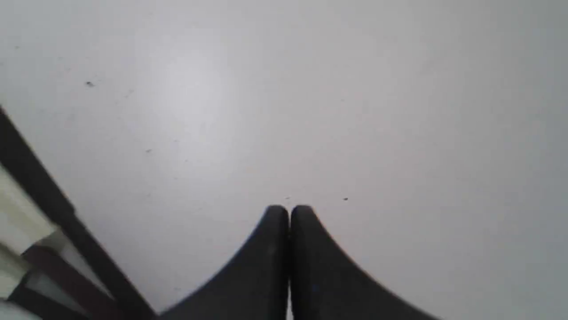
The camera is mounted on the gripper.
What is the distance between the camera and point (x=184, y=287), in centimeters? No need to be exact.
About 21 centimeters
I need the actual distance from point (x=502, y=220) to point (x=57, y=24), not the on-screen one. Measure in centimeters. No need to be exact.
About 29 centimeters
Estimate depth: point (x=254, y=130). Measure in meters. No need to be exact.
About 0.24 meters
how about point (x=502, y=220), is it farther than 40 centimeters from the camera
No
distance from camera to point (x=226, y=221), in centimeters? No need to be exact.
About 22 centimeters
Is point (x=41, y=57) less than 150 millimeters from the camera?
No
